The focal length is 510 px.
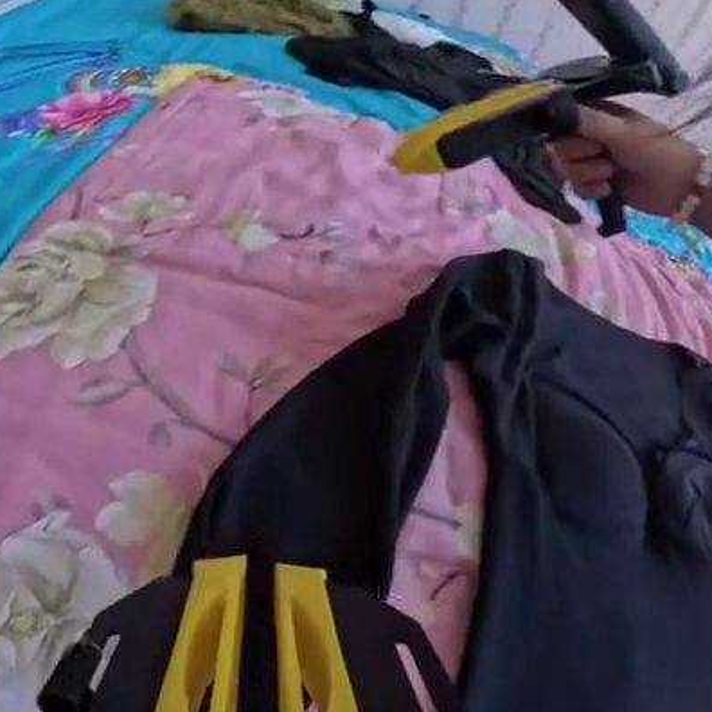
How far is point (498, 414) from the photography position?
0.396 meters

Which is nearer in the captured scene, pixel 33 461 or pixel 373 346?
pixel 33 461

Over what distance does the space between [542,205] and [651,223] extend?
0.389 metres

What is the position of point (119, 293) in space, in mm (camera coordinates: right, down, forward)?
(-182, -59, 387)

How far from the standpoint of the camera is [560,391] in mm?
463

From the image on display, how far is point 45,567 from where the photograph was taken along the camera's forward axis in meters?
0.230

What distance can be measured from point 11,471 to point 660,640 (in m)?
0.492

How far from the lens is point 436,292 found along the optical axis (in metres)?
0.455

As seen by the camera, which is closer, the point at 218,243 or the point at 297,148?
the point at 218,243

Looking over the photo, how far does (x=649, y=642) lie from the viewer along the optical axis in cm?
32.3

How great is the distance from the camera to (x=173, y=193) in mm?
503

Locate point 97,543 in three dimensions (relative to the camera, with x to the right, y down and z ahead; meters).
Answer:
(-0.146, 0.098, 0.247)

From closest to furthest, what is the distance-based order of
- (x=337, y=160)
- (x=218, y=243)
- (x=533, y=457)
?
1. (x=533, y=457)
2. (x=218, y=243)
3. (x=337, y=160)

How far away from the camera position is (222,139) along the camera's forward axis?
0.601 metres

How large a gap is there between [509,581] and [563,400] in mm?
198

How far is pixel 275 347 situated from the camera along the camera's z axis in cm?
39.4

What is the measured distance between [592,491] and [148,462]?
334mm

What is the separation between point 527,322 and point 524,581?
0.257 metres

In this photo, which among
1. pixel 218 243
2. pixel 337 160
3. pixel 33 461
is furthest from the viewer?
pixel 337 160

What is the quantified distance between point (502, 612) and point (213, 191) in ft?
1.520

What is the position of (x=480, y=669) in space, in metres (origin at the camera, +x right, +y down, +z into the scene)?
(0.085, 0.185, 0.269)

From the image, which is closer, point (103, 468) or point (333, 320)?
point (103, 468)

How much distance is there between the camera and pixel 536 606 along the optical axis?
308 mm
